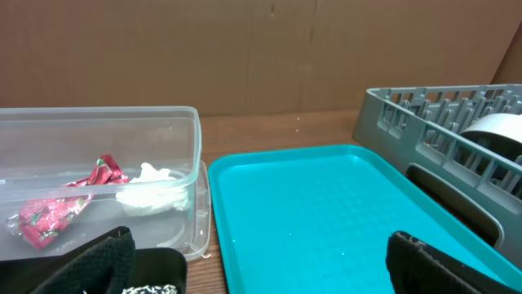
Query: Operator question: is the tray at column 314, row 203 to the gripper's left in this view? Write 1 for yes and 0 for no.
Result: 0
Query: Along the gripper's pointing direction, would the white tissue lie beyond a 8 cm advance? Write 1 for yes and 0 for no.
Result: 1
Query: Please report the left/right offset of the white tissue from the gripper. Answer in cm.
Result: Left 10.2 cm
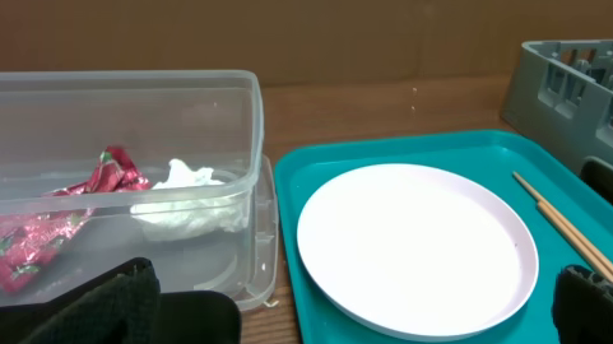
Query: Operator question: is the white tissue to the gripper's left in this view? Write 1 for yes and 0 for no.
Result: 1
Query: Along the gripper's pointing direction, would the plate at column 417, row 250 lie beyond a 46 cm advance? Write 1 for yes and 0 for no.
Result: 0
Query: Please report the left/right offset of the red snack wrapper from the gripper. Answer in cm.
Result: Left 17.1 cm
